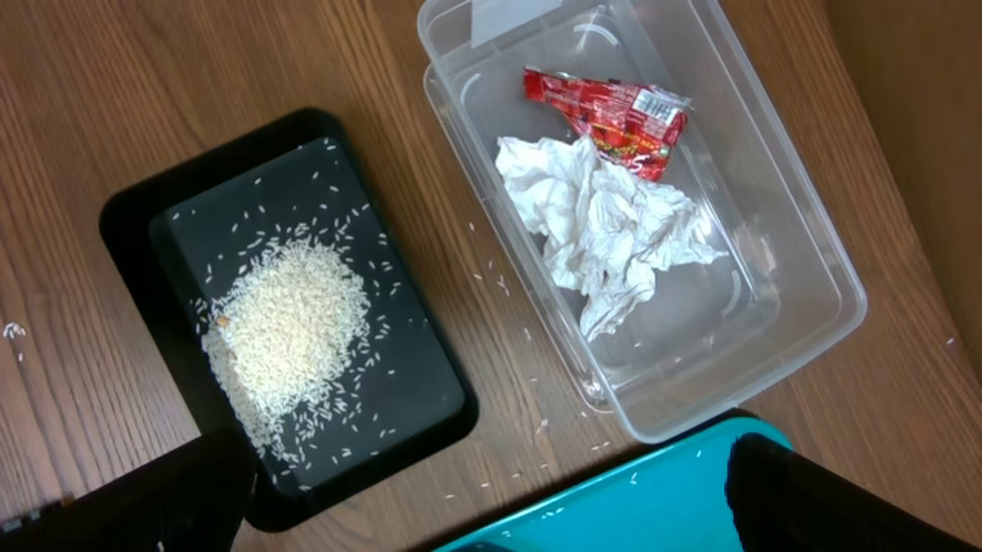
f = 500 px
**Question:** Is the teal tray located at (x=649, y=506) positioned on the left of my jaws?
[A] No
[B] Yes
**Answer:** [A] No

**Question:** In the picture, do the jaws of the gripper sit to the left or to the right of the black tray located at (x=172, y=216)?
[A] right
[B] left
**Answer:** [A] right

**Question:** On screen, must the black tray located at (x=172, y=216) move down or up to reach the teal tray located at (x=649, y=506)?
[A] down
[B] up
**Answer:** [A] down

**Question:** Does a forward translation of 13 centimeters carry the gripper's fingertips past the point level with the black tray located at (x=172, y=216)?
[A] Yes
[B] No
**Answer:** [B] No

